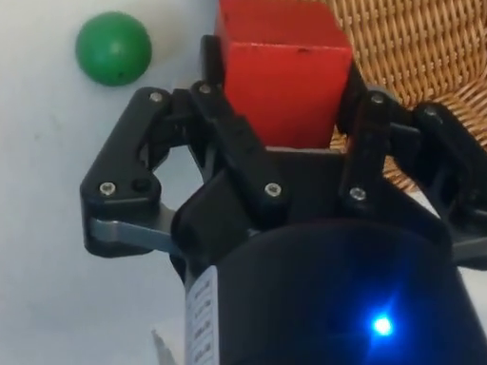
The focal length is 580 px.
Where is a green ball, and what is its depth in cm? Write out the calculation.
Pixel: (113, 48)
Edges: (76, 48), (151, 48)
Span in the image = 151 − 76 = 75 px
Real span ≈ 4.3 cm
Depth = focal length × real span / span in the image = 580 × 4.3 / 75 = 33.3 cm
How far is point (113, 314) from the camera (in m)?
0.486
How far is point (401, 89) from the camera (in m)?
0.398
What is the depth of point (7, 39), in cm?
35.0
